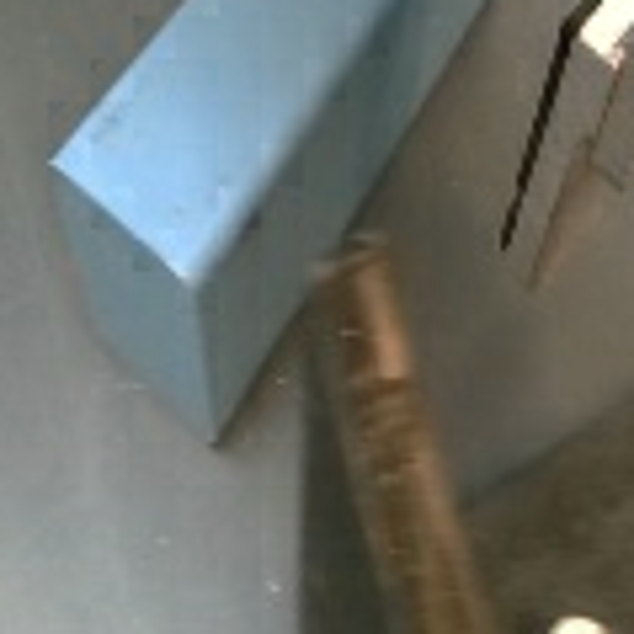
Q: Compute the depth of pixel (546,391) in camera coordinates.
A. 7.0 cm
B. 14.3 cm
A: B
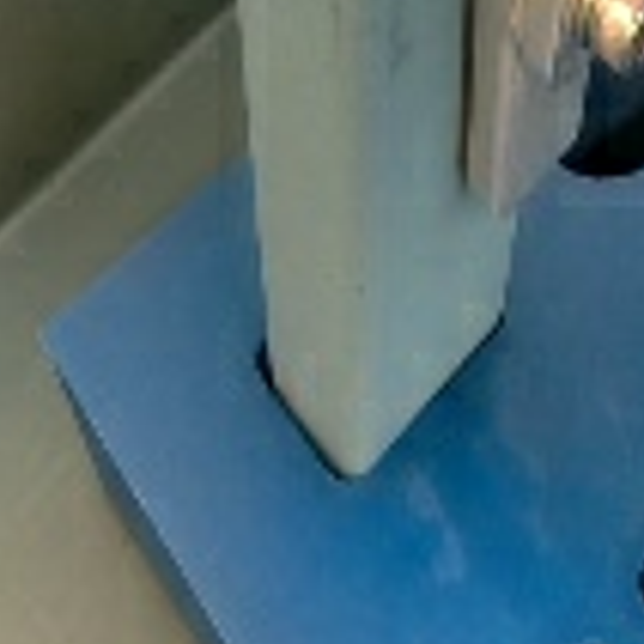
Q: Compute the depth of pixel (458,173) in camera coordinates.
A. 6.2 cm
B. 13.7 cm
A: B
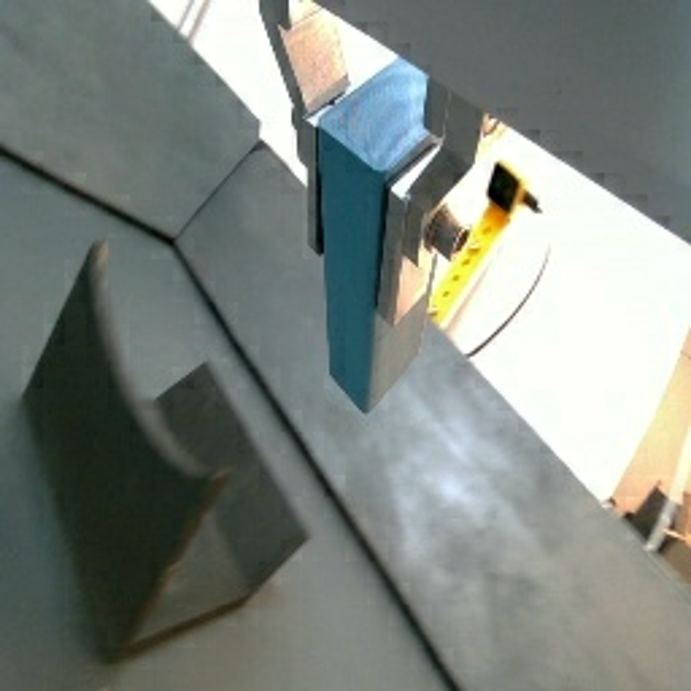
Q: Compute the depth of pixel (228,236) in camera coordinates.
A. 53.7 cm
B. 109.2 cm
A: A
